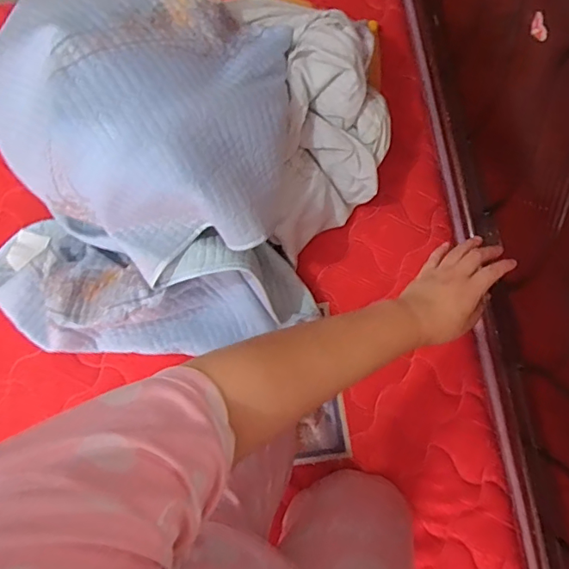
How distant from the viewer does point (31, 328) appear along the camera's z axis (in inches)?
34.39

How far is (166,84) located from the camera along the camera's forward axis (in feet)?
2.126

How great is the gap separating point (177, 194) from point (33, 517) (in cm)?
46.7

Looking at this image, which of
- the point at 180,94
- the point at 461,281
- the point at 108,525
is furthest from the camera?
the point at 180,94

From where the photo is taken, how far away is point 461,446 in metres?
0.871

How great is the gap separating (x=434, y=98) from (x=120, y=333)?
2.283ft

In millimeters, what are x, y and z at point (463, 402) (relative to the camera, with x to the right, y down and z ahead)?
(312, 203, 871)

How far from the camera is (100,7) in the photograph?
706mm

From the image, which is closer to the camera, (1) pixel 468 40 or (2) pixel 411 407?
(1) pixel 468 40

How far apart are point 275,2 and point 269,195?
0.404 meters

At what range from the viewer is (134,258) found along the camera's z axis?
791mm

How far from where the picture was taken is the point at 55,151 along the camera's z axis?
27.29 inches

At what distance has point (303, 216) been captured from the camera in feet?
2.723

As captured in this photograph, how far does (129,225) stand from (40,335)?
260 millimetres

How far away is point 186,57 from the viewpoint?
69.3 centimetres

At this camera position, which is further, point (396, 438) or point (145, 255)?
point (396, 438)

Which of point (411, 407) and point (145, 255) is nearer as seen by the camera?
point (145, 255)

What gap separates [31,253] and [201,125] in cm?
45.5

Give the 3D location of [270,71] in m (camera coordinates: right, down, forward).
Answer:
(-0.021, -0.323, 0.727)

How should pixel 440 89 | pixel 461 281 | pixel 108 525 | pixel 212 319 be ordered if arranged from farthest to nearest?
pixel 212 319 > pixel 440 89 > pixel 461 281 > pixel 108 525

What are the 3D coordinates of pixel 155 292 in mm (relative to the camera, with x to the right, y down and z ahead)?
(-203, 10, 817)

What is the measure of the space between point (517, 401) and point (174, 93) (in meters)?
0.688

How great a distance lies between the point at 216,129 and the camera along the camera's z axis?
66.6 cm
